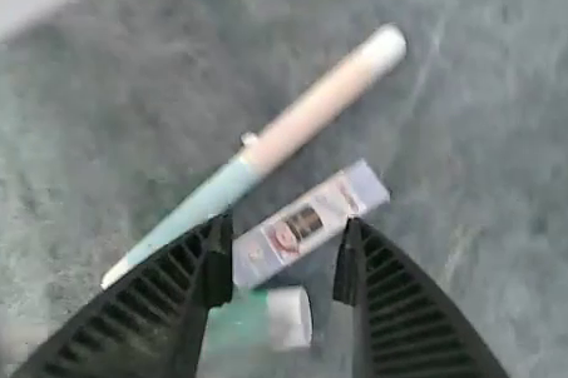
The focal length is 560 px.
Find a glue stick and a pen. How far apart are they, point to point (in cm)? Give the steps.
Glue stick: at (314, 219), depth ≈ 19.3 cm
Pen: at (292, 125), depth ≈ 20.2 cm
Offset across the image ≈ 3.3 cm
Depth offset = 20.2 - 19.3 = 0.9 cm
Distance = √(offset across the image² + depth offset²) = √(3.3² + 0.9²) = 3.4 cm
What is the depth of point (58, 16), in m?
0.24
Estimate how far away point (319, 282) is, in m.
0.20
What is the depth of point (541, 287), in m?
0.18
